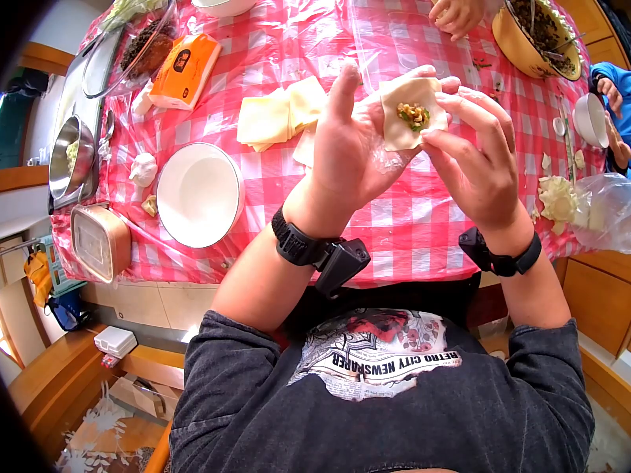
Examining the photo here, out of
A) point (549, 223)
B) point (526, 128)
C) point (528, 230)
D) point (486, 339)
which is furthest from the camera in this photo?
point (486, 339)

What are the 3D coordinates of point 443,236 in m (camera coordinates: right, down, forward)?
(0.189, 0.001, 0.325)

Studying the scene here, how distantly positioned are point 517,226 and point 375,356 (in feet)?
0.761

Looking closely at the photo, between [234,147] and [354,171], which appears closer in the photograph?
[354,171]

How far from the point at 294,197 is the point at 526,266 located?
0.278m

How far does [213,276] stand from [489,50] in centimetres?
61.5

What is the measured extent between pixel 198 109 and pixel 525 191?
1.833 ft

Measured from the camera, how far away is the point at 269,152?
31.9cm

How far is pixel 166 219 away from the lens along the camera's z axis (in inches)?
10.75

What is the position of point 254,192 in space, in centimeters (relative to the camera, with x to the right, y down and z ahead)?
(-8.6, -6.0, 32.7)

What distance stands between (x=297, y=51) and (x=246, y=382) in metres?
0.433

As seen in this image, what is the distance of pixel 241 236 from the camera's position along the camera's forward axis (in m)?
0.344

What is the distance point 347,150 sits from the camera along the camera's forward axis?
0.184 metres

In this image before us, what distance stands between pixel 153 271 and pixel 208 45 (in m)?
0.383

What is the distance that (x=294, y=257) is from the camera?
241mm

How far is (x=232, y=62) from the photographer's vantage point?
0.937 ft

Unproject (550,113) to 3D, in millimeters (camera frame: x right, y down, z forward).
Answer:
(458, -253, 259)

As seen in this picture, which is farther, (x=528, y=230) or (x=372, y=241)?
(x=372, y=241)

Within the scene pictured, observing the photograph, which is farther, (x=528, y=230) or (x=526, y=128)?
(x=526, y=128)

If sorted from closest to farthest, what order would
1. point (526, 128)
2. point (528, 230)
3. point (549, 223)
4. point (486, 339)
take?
point (528, 230) → point (526, 128) → point (549, 223) → point (486, 339)

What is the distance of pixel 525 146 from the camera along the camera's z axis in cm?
28.2

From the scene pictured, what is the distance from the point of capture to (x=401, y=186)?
1.026 ft

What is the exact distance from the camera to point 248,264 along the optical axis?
0.884ft
